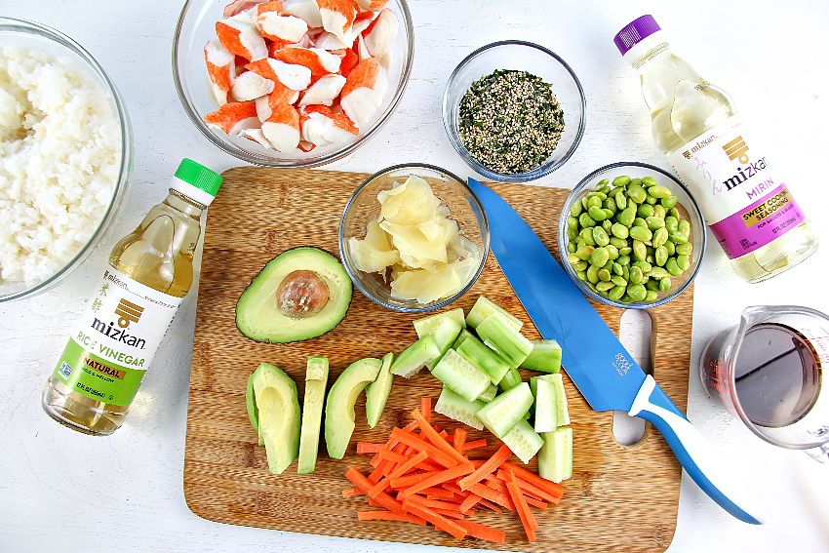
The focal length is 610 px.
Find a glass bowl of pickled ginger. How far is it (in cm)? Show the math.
Location: (414, 237)
Edges: (340, 233), (489, 243)
Span in the image = √((489 − 340)² + (243 − 233)²) = 149 px
Physical span ≈ 10.4 cm
Depth = focal length × physical span / span in the image = 610 × 10.4 / 149 = 42.6 cm
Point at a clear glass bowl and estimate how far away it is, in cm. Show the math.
Location: (372, 210)
Edges: (344, 264), (475, 194)
Span in the image = √((475 − 344)² + (264 − 194)²) = 149 px
Physical span ≈ 10.9 cm
Depth = focal length × physical span / span in the image = 610 × 10.9 / 149 = 44.6 cm
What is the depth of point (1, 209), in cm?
41.7
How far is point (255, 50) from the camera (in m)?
0.398
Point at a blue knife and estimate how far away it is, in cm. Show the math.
Location: (597, 351)
Edges: (468, 181), (746, 521)
Span in the image = √((746 − 468)² + (521 − 181)²) = 439 px
Physical span ≈ 32.9 cm
Depth = focal length × physical span / span in the image = 610 × 32.9 / 439 = 45.7 cm
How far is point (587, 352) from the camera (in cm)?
45.6
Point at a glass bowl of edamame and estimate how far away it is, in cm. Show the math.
Location: (632, 236)
Edges: (581, 181), (683, 291)
Span in the image = √((683 − 581)² + (291 − 181)²) = 150 px
Physical span ≈ 10.2 cm
Depth = focal length × physical span / span in the image = 610 × 10.2 / 150 = 41.5 cm
